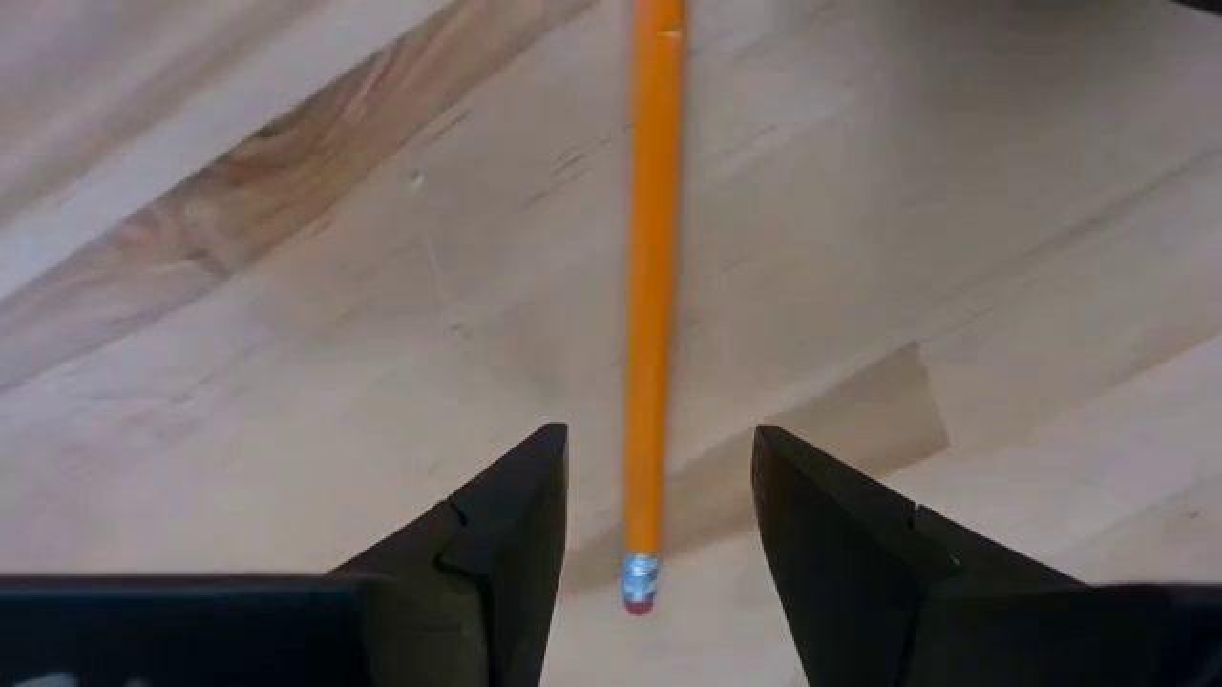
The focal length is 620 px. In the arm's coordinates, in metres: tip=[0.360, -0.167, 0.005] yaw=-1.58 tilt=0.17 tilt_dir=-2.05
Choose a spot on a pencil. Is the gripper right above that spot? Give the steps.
Pencil: at (650, 287)
Spot straight below the gripper: (653, 411)
Offset right in the picture ≈ -0.001 m
Offset up in the picture ≈ 0.027 m
Picture right, in the arm's axes = (cos(yaw), sin(yaw)) = (cos(-1.58), sin(-1.58)) = (-0.009, -1.000)
Picture up, in the arm's axes = (-sin(yaw), cos(yaw)) = (1.000, -0.009)
Move = offset right × picture right + offset up × picture up = -0.001 × (-0.009, -1.000) + 0.027 × (1.000, -0.009) = (0.027, 0.001) m
New position = tip + move = (0.360, -0.167) + (0.027, 0.001) = (0.387, -0.166) m
Length of the move = √(0.027² + 0.001²) = 0.027 m
Lined up (within 0.02 m)? 0.027 ≥ 0.02, so no
